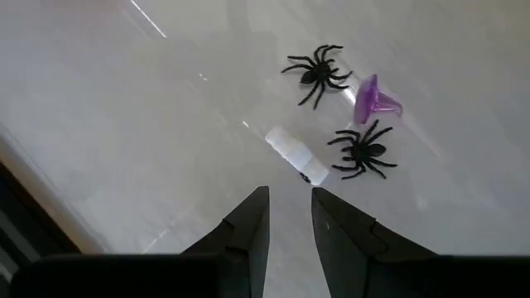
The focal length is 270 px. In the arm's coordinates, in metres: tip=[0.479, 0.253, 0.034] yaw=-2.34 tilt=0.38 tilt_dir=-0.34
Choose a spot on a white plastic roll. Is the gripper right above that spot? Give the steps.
White plastic roll: at (296, 155)
Spot straight below the gripper: (296, 188)
Error right in the image ≈ 0.000 m
Error up in the image ≈ 0.017 m
Image right, in the arm's axes = (cos(yaw), sin(yaw)) = (cos(-2.34), sin(-2.34)) = (-0.696, -0.718)
Image up, in the arm's axes = (-sin(yaw), cos(yaw)) = (0.718, -0.696)
Move = error right * image right + error up * image up = 0.000 * (-0.696, -0.718) + 0.017 * (0.718, -0.696) = (0.012, -0.012) m
New position = tip + move = (0.479, 0.253) + (0.012, -0.012) = (0.491, 0.241) m
Length of the move = sqrt(0.012^2 + (-0.012)^2) = 0.017 m
Lined up (within 0.02 m)? 0.017 < 0.02, so yes
